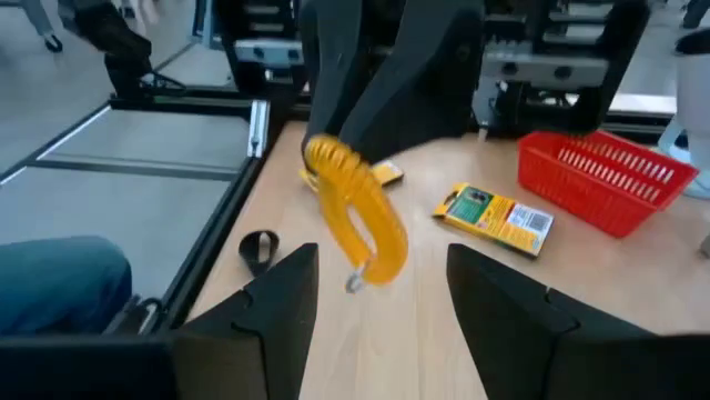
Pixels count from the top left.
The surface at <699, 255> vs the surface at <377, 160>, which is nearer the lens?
surface at <377, 160>
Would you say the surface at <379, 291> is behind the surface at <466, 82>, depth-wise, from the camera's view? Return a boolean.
True
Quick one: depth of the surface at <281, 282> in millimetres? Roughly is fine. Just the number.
77
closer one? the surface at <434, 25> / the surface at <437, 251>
surface at <434, 25>
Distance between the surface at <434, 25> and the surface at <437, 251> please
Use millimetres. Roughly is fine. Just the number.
262
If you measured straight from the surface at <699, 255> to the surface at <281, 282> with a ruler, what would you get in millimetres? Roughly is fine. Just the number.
464
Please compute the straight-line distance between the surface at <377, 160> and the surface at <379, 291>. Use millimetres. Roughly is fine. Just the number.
217
